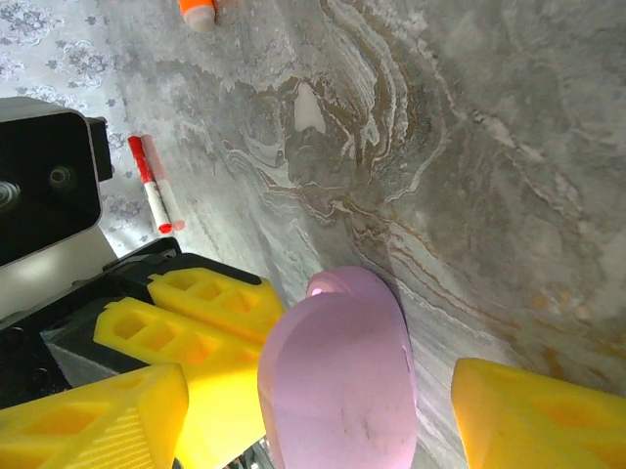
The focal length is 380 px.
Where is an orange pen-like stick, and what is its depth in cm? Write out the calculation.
Location: (205, 19)
Edges: (183, 16), (214, 16)
Size in pixels = 214 − 183 = 31 px
Actual size ≈ 1.5 cm
Distance from the camera = focal length × actual size / size in pixels = 380 × 1.5 / 31 = 18.4 cm
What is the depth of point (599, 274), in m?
0.069
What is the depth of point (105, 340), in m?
0.106
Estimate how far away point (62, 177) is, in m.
0.123
